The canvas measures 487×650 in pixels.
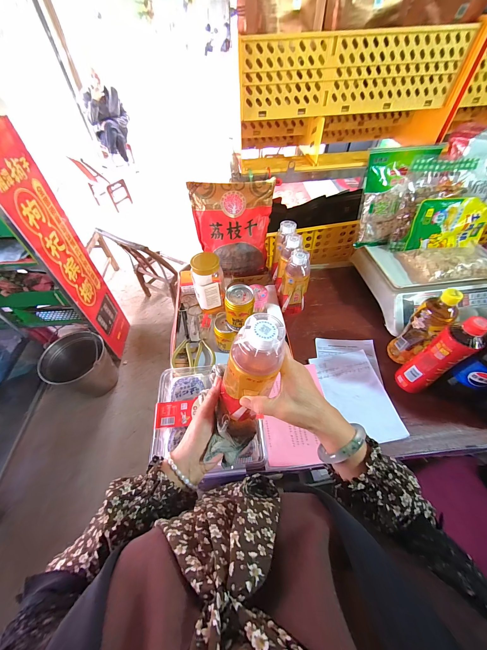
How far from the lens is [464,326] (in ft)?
1.26

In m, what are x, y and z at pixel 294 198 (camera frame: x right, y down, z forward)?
(0.491, -1.208, 2.325)

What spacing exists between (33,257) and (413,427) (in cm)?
130.7

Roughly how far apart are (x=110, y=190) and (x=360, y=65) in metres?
2.53

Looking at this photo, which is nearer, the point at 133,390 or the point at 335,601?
the point at 335,601

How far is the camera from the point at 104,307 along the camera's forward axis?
1.33m

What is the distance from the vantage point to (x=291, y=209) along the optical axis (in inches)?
30.44

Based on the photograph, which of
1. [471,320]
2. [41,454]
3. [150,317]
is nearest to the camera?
[471,320]

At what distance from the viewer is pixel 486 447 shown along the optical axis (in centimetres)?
44.0

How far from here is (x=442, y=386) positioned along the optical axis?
486 mm

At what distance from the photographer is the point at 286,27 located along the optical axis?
45.3cm

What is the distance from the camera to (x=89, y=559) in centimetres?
25.2

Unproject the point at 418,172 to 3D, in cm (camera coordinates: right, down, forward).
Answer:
(40.5, -35.2, 56.0)

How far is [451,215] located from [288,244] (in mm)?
375

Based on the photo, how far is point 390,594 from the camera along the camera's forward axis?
0.16 m

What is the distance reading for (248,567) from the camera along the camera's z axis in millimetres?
173

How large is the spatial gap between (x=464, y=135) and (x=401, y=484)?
71.6cm

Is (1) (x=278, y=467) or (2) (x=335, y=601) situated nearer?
(2) (x=335, y=601)

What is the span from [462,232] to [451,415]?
427 millimetres

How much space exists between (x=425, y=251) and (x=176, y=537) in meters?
0.72

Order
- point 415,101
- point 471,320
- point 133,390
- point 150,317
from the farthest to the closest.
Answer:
point 150,317 > point 133,390 > point 415,101 > point 471,320

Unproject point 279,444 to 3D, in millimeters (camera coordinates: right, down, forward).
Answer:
(70, 230, 469)

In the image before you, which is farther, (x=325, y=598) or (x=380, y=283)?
(x=380, y=283)
